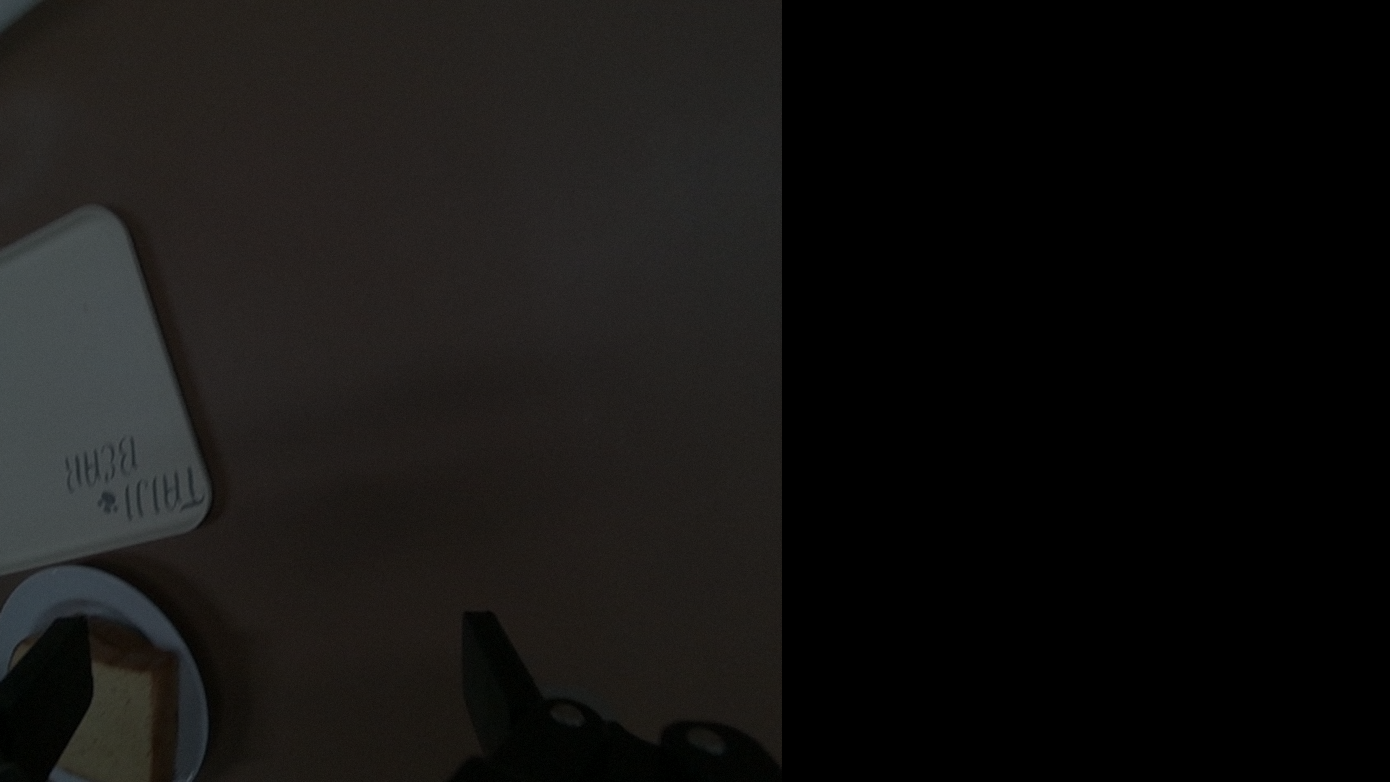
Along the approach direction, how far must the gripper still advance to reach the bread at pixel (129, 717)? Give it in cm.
28.3 centimetres.
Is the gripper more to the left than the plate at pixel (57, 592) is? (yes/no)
No.
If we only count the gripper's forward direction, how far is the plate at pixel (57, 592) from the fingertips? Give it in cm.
35.5 centimetres.
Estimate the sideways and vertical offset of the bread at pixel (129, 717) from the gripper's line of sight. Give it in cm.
12.9 centimetres to the left, then 21.7 centimetres down.
